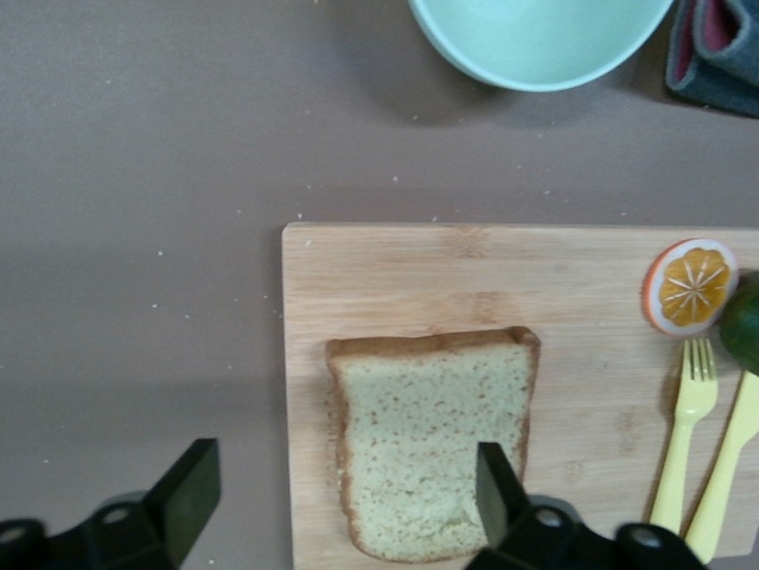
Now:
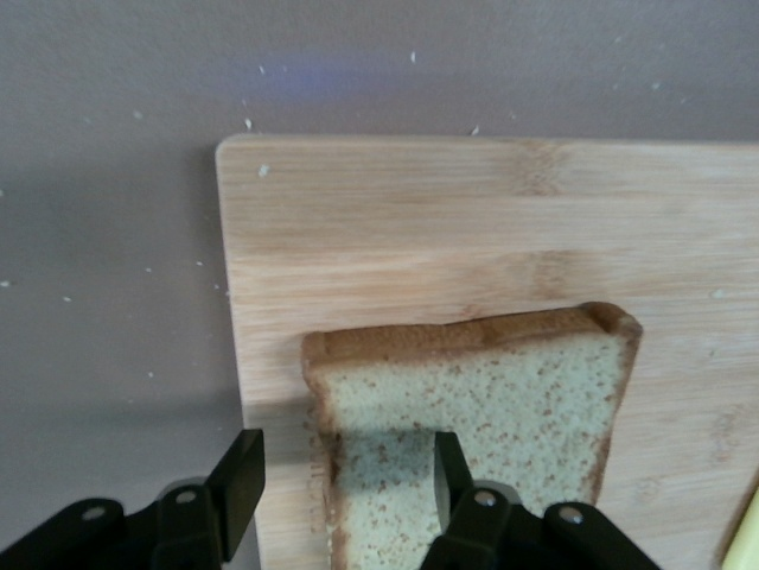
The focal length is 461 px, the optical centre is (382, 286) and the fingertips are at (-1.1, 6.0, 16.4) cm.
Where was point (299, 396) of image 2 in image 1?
[323, 382]
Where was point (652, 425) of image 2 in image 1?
[570, 418]
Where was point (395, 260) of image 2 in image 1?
[384, 296]
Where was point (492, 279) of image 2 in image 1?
[445, 309]
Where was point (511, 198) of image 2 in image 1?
[454, 259]
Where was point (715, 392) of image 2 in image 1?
[614, 395]
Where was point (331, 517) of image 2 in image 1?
[340, 462]
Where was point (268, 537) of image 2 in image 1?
[298, 486]
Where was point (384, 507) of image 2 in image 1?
[375, 458]
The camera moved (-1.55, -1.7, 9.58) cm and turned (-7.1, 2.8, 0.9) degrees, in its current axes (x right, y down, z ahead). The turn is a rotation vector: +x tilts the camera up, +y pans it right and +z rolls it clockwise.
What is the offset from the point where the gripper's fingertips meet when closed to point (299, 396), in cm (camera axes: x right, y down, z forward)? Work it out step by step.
Match in image 1: (323, 382)
Lens distortion: small
With the camera's turn undone = (323, 382) rotated by (7.1, -2.8, -0.9) degrees = (302, 325)
Shift in y = 325 - 396 = -71 px
Pixels from centre = 325 - 286 = 39 px
Depth = (focal length × move down - pixels from centre × move ahead) / shift = (461 × (-1.7) - 39 × 9.58) / (-71) = (-783.7 - 373.62) / (-71) = -1157.32 / (-71) = 16.3 cm
Right of the camera = (x - centre x) × depth / focal length = (299 - 382) × 16.3 / 461 = -2.9 cm
Down from the camera = (y - centre y) × depth / focal length = (396 - 286) × 16.3 / 461 = 3.9 cm
From the fingertips = (right, down, depth) - fingertips = (-2.9, 3.9, 16.3) - (-1.1, 6.0, 16.4) = (-1.8, -2.1, -0.1) cm
Between the fingers? no
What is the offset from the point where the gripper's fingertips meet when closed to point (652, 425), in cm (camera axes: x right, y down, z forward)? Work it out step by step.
Match in image 1: (570, 418)
Lens distortion: small
With the camera's turn undone = (570, 418) rotated by (7.1, -2.8, -0.9) degrees = (541, 354)
Shift in x = 541 - 652 = -111 px
Pixels from centre = 541 - 382 = 159 px
Depth = (focal length × move right - pixels from centre × move ahead) / shift = (461 × (-1.55) - 159 × 9.58) / (-111) = (-714.55 - 1523.22) / (-111) = -2237.77 / (-111) = 20.2 cm
Right of the camera ≈ 12.0 cm
Down from the camera ≈ 6.2 cm
From the fingertips = (right, down, depth) - fingertips = (12.0, 6.2, 20.2) - (-1.1, 6.0, 16.4) = (13.1, 0.2, 3.8) cm
Between the fingers? no
